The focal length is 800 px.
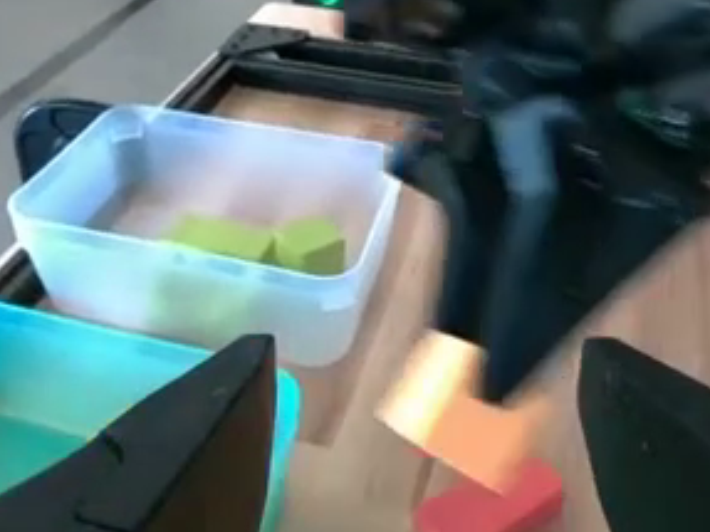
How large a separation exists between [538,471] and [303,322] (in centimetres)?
12.9

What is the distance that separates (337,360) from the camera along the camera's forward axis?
42.1 centimetres

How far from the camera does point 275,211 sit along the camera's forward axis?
516 millimetres

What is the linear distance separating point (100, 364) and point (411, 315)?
0.173 metres

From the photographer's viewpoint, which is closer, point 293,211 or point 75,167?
point 75,167

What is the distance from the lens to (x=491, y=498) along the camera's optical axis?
33.8cm

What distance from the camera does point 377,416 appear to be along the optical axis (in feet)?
1.283

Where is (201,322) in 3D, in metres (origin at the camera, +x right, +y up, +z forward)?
(-0.078, -0.029, 0.414)

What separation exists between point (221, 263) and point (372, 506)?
12.9 cm

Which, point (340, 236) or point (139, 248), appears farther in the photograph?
point (340, 236)

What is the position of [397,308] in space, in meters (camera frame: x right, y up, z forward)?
(0.024, -0.023, 0.454)

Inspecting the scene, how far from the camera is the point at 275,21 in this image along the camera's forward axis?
2.542 feet

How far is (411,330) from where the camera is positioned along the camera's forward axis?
439mm

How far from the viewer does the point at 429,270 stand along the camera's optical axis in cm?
48.1

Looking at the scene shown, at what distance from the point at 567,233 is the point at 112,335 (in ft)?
0.664

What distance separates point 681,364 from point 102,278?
305 mm

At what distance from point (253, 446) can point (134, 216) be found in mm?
443

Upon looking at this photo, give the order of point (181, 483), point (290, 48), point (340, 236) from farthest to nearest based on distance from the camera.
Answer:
point (290, 48) → point (340, 236) → point (181, 483)

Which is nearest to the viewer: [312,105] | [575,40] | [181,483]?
[181,483]

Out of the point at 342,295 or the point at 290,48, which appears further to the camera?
the point at 290,48

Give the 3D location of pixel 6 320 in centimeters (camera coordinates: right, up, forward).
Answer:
(-15.2, -2.4, 35.2)

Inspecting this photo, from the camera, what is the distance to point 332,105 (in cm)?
64.1

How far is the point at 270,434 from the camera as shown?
9.7 cm
